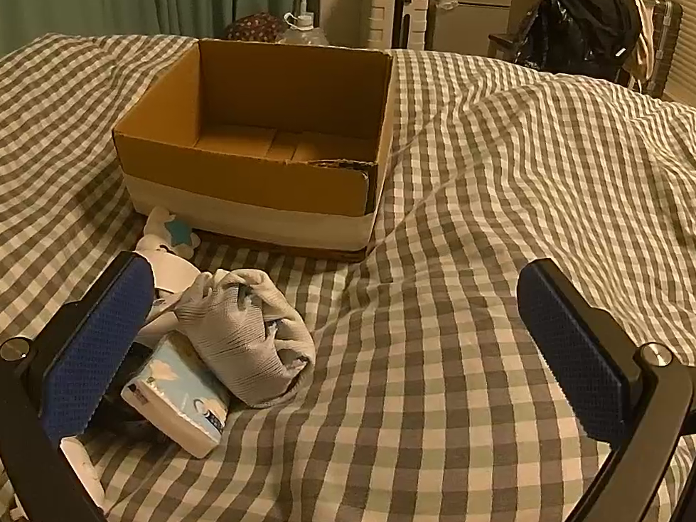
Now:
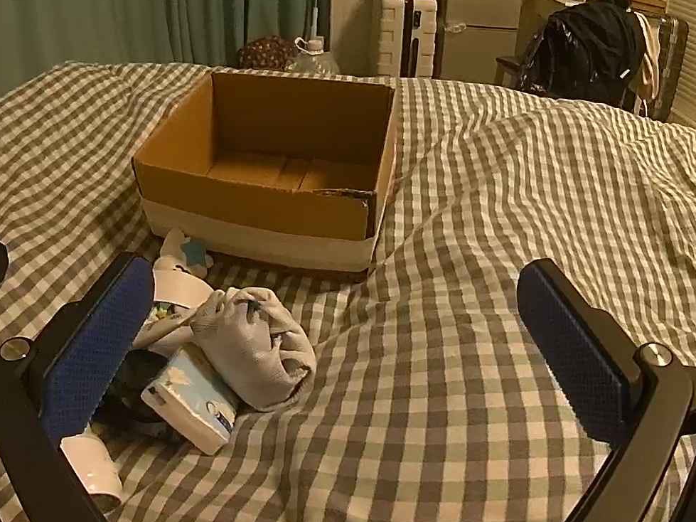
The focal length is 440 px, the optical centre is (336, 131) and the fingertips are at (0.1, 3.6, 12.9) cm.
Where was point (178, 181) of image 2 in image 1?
[162, 153]
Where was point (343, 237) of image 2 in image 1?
[339, 213]
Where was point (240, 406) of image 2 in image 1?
[232, 402]
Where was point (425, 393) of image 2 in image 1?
[441, 388]
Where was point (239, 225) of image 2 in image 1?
[227, 201]
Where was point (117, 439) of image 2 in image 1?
[98, 439]
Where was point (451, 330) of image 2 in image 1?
[464, 315]
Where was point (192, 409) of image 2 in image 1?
[178, 408]
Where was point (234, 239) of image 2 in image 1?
[221, 216]
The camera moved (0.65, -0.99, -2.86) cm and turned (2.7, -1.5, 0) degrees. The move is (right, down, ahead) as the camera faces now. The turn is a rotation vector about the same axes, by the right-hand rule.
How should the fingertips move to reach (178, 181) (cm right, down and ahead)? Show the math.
Match in image 1: (162, 153)
Lens distortion: small
Without the rotation = (162, 153) rotated by (-2.7, 1.5, 0) degrees = (175, 174)
Parallax in y = 174 - 181 = -7 px, too small to triangulate
Estimated depth: about 35.3 cm
Right of the camera: about -13.4 cm
Down from the camera: about 4.2 cm
From the fingertips = (right, down, depth) - fingertips = (-13.4, 4.2, 35.3) - (0.1, 3.6, 12.9) = (-13.5, 0.6, 22.4) cm
Between the fingers? no
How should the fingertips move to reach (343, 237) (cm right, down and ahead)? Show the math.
Match in image 1: (339, 213)
Lens distortion: small
Without the rotation = (339, 213) rotated by (-2.7, 1.5, 0) degrees = (351, 235)
Parallax in x = 351 - 343 = 8 px, too small to triangulate
Estimated depth: about 35.5 cm
Right of the camera: about 0.5 cm
Down from the camera: about 8.7 cm
From the fingertips = (right, down, depth) - fingertips = (0.5, 8.7, 35.5) - (0.1, 3.6, 12.9) = (0.4, 5.1, 22.6) cm
Between the fingers? no
